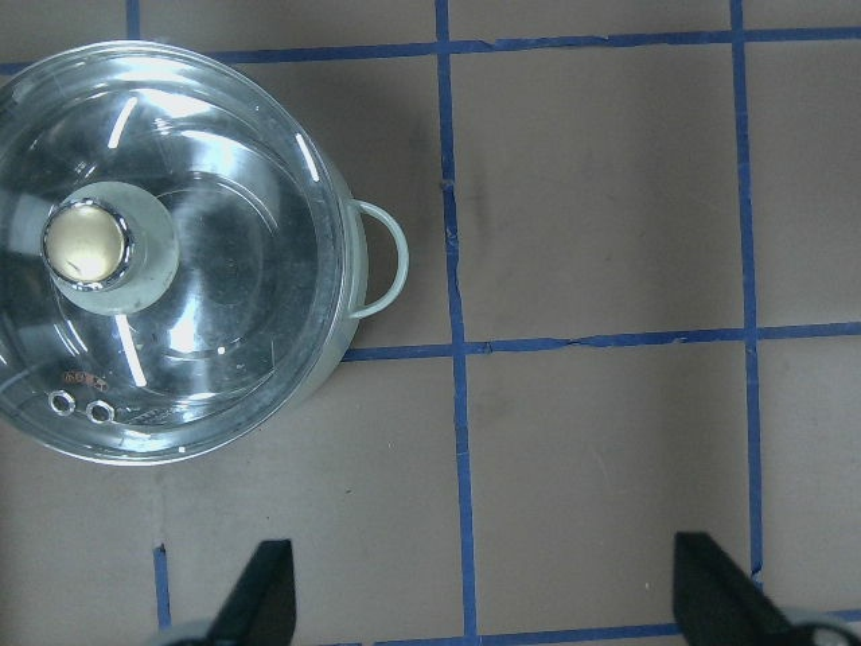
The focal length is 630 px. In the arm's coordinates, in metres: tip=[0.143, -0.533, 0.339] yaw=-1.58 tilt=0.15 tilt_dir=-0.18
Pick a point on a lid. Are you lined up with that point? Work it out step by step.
Lid: at (230, 337)
Where the gripper would land: (440, 410)
Gap right in the picture ≈ -0.147 m
Gap up in the picture ≈ 0.060 m
Picture right, in the arm's axes = (cos(yaw), sin(yaw)) = (cos(-1.58), sin(-1.58)) = (-0.009, -1.000)
Picture up, in the arm's axes = (-sin(yaw), cos(yaw)) = (1.000, -0.009)
Move = gap right * picture right + gap up * picture up = -0.147 * (-0.009, -1.000) + 0.060 * (1.000, -0.009) = (0.061, 0.146) m
Goal = tip + move = (0.143, -0.533) + (0.061, 0.146) = (0.204, -0.387) m
Distance to move = sqrt(0.061^2 + 0.146^2) = 0.158 m
Lined up (within 0.02 m)? 0.158 >= 0.02, so no
